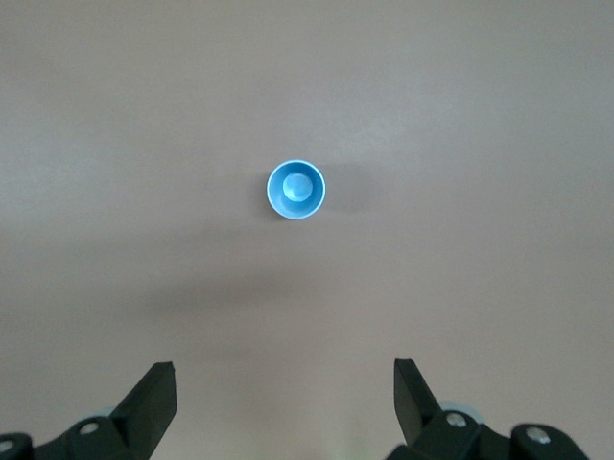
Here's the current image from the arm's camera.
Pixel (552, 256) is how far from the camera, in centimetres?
About 60.9 cm
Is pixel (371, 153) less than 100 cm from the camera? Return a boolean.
True
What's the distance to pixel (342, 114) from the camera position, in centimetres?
About 57.8 cm
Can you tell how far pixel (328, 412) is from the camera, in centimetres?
About 66.0 cm
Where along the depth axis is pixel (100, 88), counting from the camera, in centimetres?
About 57.5 cm
